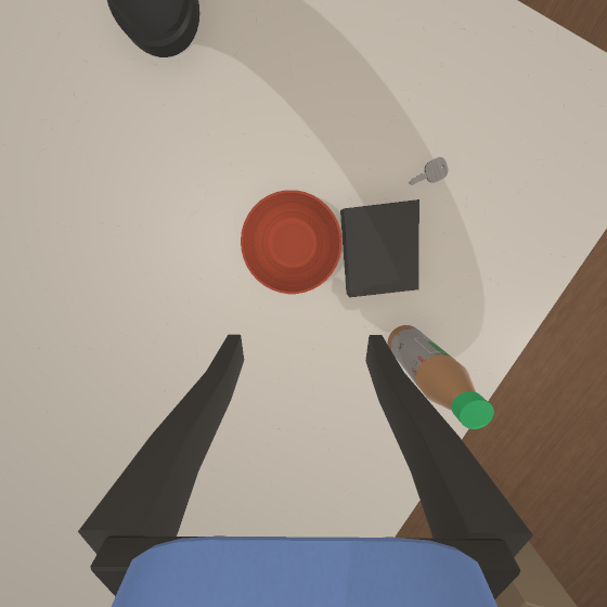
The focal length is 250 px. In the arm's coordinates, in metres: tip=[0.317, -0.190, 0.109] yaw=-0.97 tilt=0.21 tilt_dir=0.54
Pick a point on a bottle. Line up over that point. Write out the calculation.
Bottle: at (440, 376)
Going straight down, the gripper lands at: (302, 283)
Gap right in the picture: about 0.138 m
Gap up in the picture: about -0.076 m
Picture right, in the arm's axes = (cos(yaw), sin(yaw)) = (cos(-0.97), sin(-0.97)) = (0.565, -0.825)
Picture up, in the arm's axes = (-sin(yaw), cos(yaw)) = (0.825, 0.565)
Move = gap right * picture right + gap up * picture up = 0.138 * (0.565, -0.825) + (-0.076) * (0.825, 0.565) = (0.015, -0.157) m
New position = tip + move = (0.317, -0.190) + (0.015, -0.157) = (0.332, -0.347) m
Distance to move = sqrt(0.015^2 + (-0.157)^2) = 0.158 m
Lined up to begin with (within 0.02 m)? 0.158 >= 0.02, so no
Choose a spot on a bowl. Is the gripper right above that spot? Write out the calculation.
Bowl: at (291, 242)
Going straight down, the gripper lands at: (302, 283)
Gap right in the picture: about -0.016 m
Gap up in the picture: about 0.052 m
Picture right, in the arm's axes = (cos(yaw), sin(yaw)) = (cos(-0.97), sin(-0.97)) = (0.565, -0.825)
Picture up, in the arm's axes = (-sin(yaw), cos(yaw)) = (0.825, 0.565)
Move = gap right * picture right + gap up * picture up = -0.016 * (0.565, -0.825) + 0.052 * (0.825, 0.565) = (0.034, 0.043) m
New position = tip + move = (0.317, -0.190) + (0.034, 0.043) = (0.351, -0.147) m
Distance to move = sqrt(0.034^2 + 0.043^2) = 0.055 m
Lined up (within 0.02 m)? 0.055 >= 0.02, so no
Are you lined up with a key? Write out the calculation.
Key: at (433, 171)
Going straight down, the gripper lands at: (302, 283)
Gap right in the picture: about 0.163 m
Gap up in the picture: about 0.138 m
Picture right, in the arm's axes = (cos(yaw), sin(yaw)) = (cos(-0.97), sin(-0.97)) = (0.565, -0.825)
Picture up, in the arm's axes = (-sin(yaw), cos(yaw)) = (0.825, 0.565)
Move = gap right * picture right + gap up * picture up = 0.163 * (0.565, -0.825) + 0.138 * (0.825, 0.565) = (0.206, -0.057) m
New position = tip + move = (0.317, -0.190) + (0.206, -0.057) = (0.523, -0.247) m
Distance to move = sqrt(0.206^2 + (-0.057)^2) = 0.214 m
Lined up (within 0.02 m)? 0.214 >= 0.02, so no
